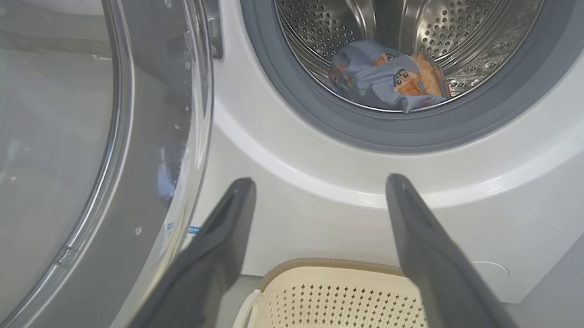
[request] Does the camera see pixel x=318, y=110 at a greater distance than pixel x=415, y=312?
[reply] No
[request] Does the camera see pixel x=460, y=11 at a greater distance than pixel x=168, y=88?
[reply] Yes
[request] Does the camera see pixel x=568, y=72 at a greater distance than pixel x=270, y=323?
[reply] No
